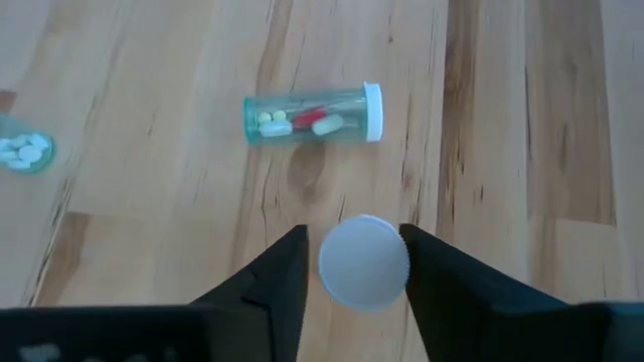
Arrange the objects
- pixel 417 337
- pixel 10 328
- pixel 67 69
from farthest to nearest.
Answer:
pixel 67 69
pixel 417 337
pixel 10 328

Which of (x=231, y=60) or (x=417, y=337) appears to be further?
(x=231, y=60)

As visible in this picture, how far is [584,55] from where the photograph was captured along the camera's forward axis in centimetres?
17.8

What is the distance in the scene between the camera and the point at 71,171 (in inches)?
6.21

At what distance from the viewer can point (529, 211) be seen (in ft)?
0.52

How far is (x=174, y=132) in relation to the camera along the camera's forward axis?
16.3cm

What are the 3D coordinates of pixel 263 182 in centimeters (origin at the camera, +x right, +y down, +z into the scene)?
(-3.2, 0.0, 15.8)

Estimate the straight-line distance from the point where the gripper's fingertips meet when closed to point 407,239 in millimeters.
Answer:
18

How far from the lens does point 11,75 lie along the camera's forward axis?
169mm

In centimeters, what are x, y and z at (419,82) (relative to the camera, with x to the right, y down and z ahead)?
(4.8, -5.2, 17.2)

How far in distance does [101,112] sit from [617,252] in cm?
26.4

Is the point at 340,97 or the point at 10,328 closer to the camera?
the point at 10,328

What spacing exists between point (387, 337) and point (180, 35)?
0.19m

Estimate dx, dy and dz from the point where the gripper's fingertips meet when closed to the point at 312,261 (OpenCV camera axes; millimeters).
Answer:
(-18, 19, 41)

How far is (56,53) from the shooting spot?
172mm

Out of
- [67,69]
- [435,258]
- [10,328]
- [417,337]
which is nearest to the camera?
[10,328]

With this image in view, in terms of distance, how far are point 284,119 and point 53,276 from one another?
128mm

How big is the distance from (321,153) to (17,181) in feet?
0.49

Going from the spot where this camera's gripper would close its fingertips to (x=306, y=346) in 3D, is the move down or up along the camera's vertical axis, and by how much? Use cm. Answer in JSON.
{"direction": "down", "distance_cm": 5.4}

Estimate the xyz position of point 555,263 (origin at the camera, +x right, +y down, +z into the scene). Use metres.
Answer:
(0.107, 0.039, 0.152)

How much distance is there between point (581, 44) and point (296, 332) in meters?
0.21

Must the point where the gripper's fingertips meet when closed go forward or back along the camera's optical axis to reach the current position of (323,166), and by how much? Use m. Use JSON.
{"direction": "forward", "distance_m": 0.052}

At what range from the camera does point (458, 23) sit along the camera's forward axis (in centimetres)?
18.1

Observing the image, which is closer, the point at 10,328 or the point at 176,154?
the point at 10,328

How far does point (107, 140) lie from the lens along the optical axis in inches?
6.38

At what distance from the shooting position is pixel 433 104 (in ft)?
0.56
